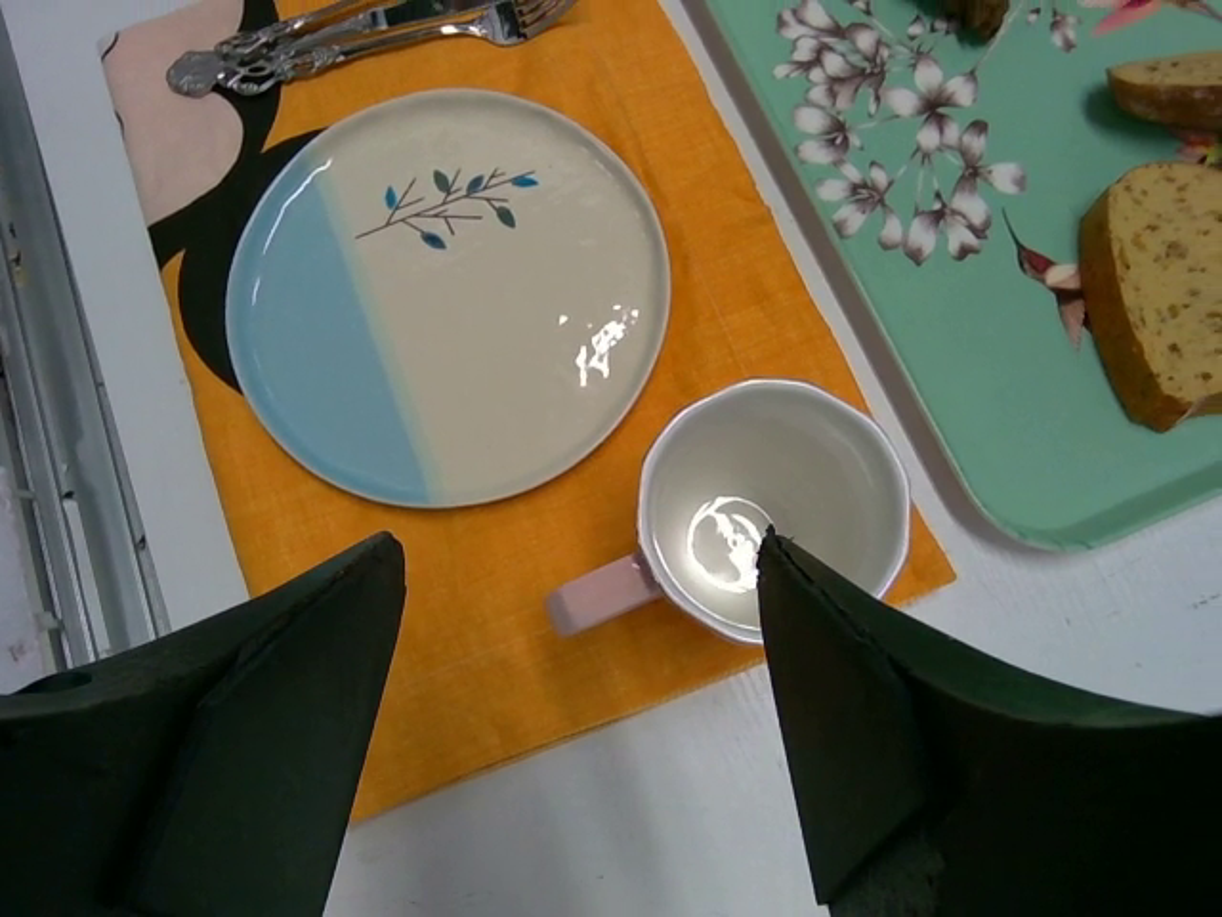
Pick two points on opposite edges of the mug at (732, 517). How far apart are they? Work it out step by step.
Real size ≈ 7.8 cm
Edge pixels: (725, 637), (742, 382)
Size in the image = √((742 − 725)² + (637 − 382)²) = 256 px
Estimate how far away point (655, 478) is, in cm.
23.4
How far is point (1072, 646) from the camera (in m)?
0.321
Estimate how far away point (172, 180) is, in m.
0.380
